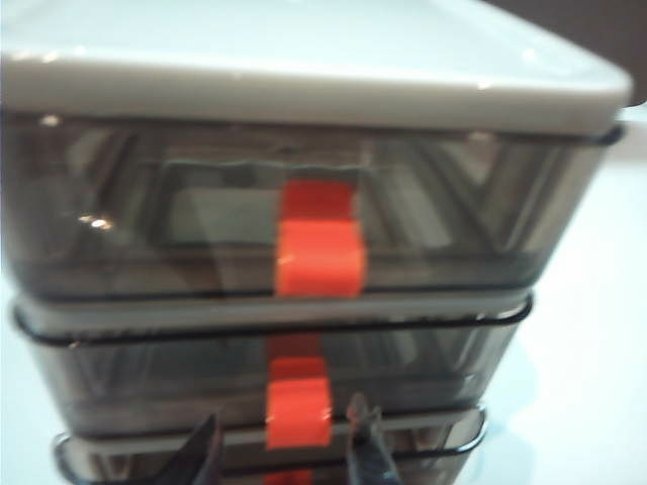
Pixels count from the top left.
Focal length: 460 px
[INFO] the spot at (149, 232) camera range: 4.1 inches
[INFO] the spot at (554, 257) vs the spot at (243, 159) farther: the spot at (554, 257)
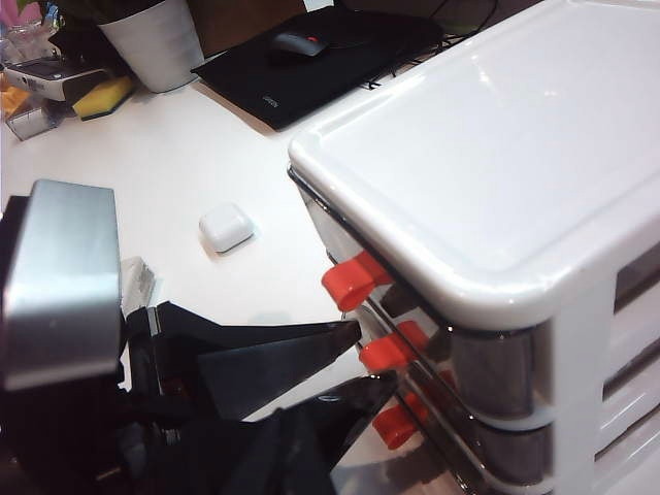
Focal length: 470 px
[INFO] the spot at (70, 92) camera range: 35.5 inches
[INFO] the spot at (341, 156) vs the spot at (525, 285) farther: the spot at (341, 156)
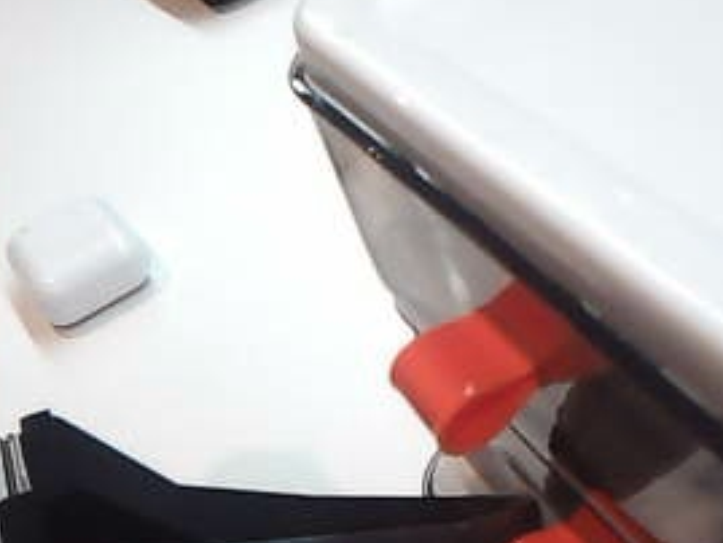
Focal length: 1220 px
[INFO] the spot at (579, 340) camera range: 5.2 inches
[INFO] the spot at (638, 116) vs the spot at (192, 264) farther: the spot at (192, 264)
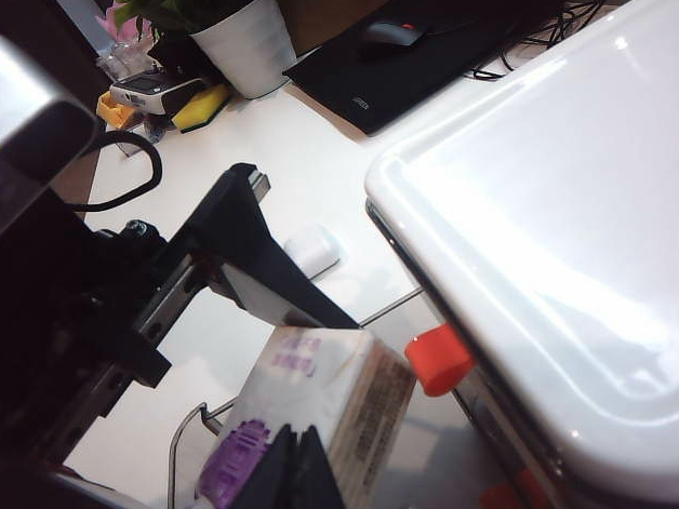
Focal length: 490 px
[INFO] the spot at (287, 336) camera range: 6.5 inches
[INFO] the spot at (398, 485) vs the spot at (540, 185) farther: the spot at (398, 485)
